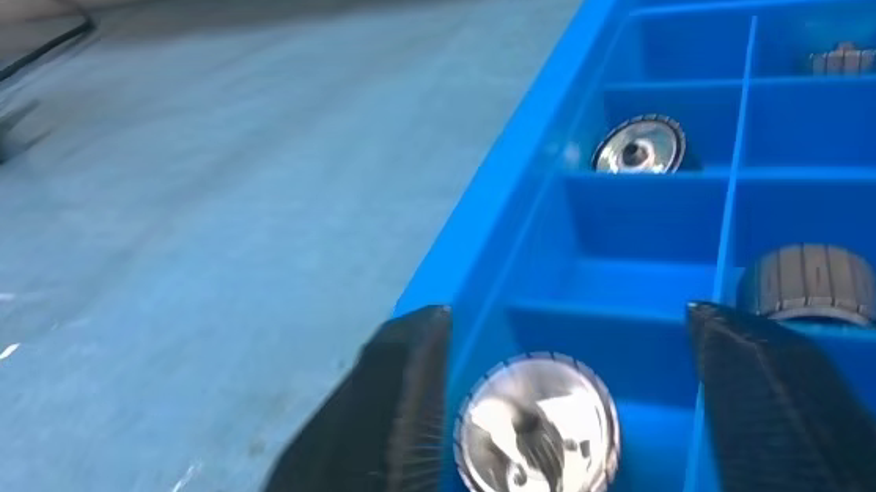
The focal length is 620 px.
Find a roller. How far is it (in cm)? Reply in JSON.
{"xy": [535, 442], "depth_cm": 13.5}
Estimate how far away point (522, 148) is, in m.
0.18
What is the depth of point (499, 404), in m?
0.14
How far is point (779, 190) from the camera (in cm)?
17.9
